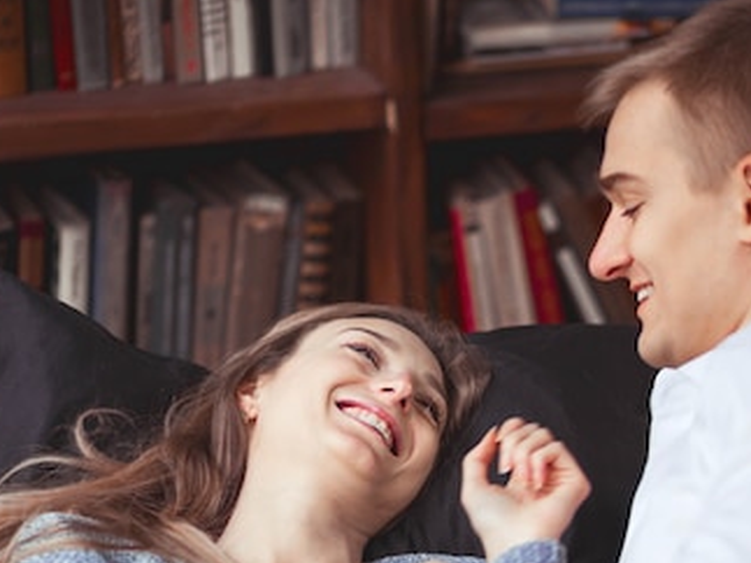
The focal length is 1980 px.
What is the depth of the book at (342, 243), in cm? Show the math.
Edge pixels: (331, 161), (352, 300)
Physical size ≈ 21.1 cm
Apparent size = √((352 - 331)² + (300 - 161)²) = 141 px
Distance = focal length · physical size / apparent size = 1980 · 21.1 / 141 = 296.3 cm
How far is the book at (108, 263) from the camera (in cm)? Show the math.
Edge pixels: (111, 168), (110, 332)
Physical size ≈ 23.9 cm
Apparent size = √((111 - 110)² + (332 - 168)²) = 164 px
Distance = focal length · physical size / apparent size = 1980 · 23.9 / 164 = 288.5 cm
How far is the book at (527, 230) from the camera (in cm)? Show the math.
Edge pixels: (508, 160), (557, 324)
Physical size ≈ 26.1 cm
Apparent size = √((557 - 508)² + (324 - 160)²) = 171 px
Distance = focal length · physical size / apparent size = 1980 · 26.1 / 171 = 302.2 cm
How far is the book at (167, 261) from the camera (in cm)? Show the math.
Edge pixels: (170, 184), (163, 355)
Physical size ≈ 25.1 cm
Apparent size = √((170 - 163)² + (355 - 184)²) = 171 px
Distance = focal length · physical size / apparent size = 1980 · 25.1 / 171 = 290.6 cm
